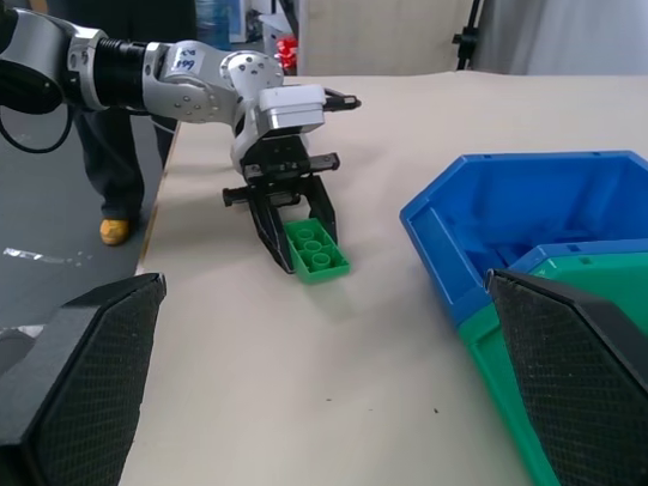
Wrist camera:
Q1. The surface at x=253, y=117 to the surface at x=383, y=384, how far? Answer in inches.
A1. 8.6 in

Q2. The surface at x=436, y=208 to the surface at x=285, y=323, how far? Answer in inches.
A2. 5.3 in

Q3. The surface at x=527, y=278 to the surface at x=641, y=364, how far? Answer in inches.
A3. 1.2 in

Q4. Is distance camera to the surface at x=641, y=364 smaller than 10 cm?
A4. yes

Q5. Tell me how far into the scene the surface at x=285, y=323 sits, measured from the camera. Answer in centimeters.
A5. The surface at x=285, y=323 sits about 32.2 cm away.

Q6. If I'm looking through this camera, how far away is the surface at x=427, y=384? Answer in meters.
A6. Estimated at 0.282 m.

